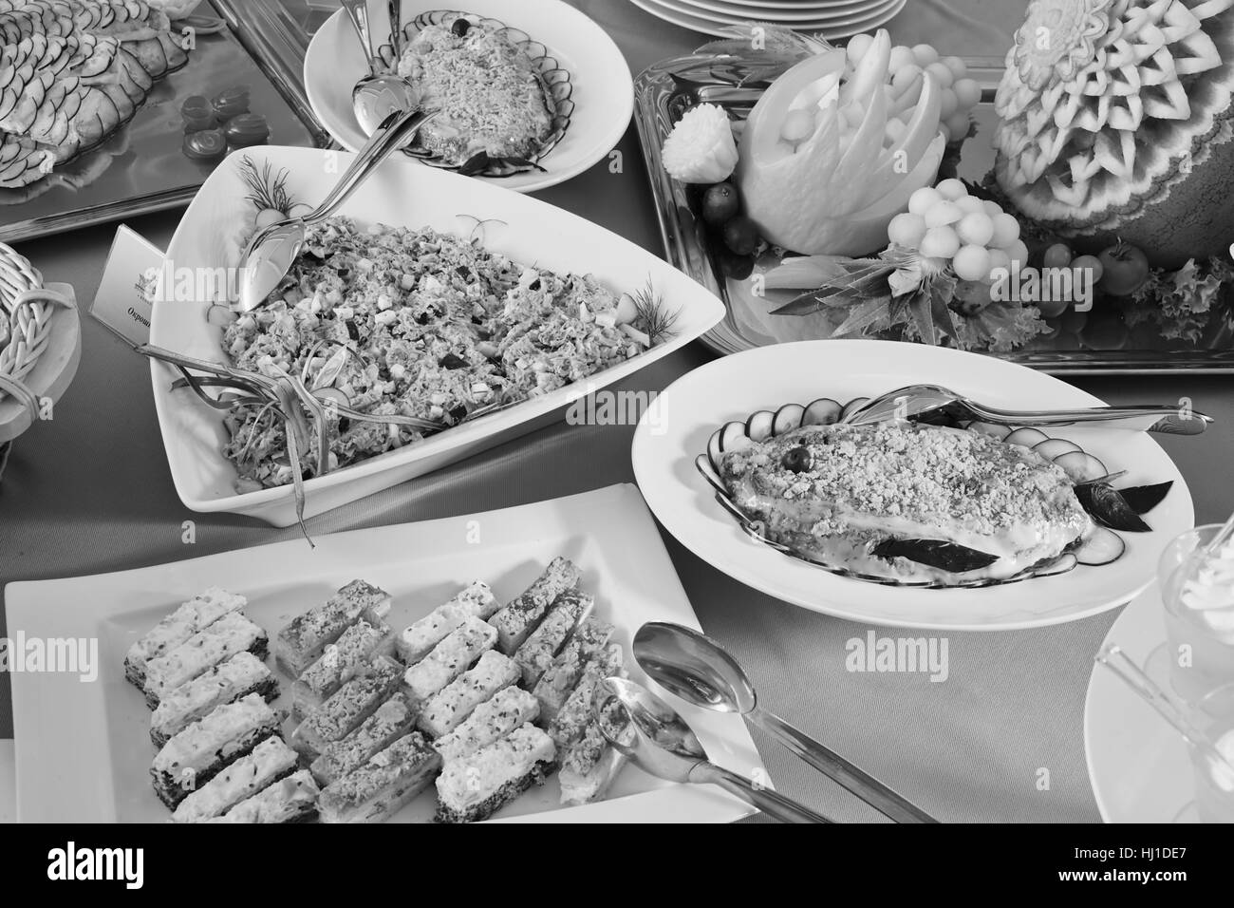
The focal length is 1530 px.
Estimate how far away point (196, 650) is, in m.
0.847
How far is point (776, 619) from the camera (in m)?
0.947
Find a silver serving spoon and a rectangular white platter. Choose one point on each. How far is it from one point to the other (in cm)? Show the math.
Silver serving spoon: pixel (1000, 416), depth ≈ 97.8 cm
Rectangular white platter: pixel (289, 578), depth ≈ 89.8 cm
Difference across the image ≈ 44.9 cm
Depth difference = 97.8 - 89.8 = 8.0 cm
Straight-line distance = sqrt(difference across the image^2 + depth difference^2) = sqrt(44.9^2 + 8.0^2) = 45.6 cm
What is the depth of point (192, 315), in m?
0.988
